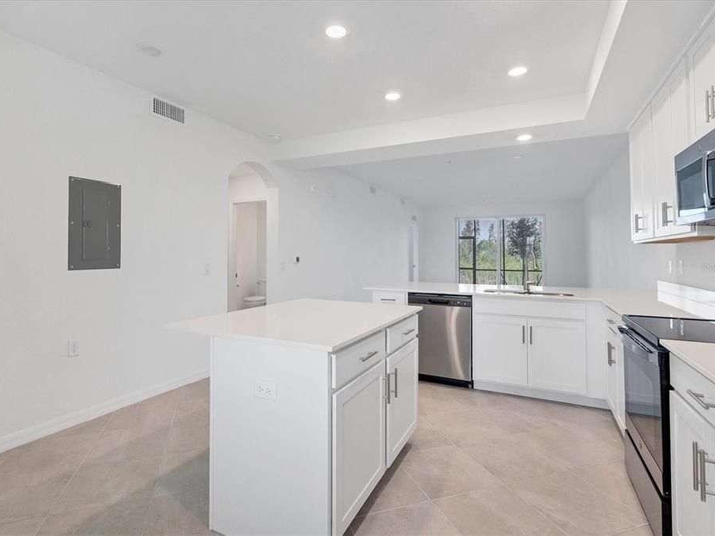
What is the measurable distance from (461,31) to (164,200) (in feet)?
9.09

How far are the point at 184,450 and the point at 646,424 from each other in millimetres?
2506

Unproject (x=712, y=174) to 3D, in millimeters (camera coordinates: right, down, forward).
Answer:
(1343, -357, 1524)

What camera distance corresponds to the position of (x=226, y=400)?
164 centimetres

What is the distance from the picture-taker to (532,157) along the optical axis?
538cm

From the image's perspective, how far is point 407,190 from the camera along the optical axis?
26.4 feet

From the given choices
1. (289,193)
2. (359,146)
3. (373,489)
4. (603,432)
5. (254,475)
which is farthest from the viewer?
(289,193)

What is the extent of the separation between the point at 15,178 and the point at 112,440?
185 cm

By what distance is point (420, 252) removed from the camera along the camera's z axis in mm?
10499

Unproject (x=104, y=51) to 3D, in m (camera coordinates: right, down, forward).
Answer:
(-1.79, -1.53, 2.68)

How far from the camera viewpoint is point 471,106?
3694 mm

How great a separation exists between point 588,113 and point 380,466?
3155 millimetres

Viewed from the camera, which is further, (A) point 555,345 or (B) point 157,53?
(A) point 555,345

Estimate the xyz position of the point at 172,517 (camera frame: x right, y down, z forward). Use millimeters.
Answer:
(-861, 1161, 1774)

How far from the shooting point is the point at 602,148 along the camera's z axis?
4948 millimetres

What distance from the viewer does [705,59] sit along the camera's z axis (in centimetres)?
188

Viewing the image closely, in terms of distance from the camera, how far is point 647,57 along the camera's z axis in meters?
2.28

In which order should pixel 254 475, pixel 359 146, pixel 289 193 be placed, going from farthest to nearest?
pixel 289 193 → pixel 359 146 → pixel 254 475

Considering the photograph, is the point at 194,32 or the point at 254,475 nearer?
the point at 254,475

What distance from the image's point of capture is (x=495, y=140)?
397 centimetres

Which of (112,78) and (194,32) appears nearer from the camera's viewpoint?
(194,32)

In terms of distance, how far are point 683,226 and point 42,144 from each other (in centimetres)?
402

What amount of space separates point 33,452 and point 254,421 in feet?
6.15
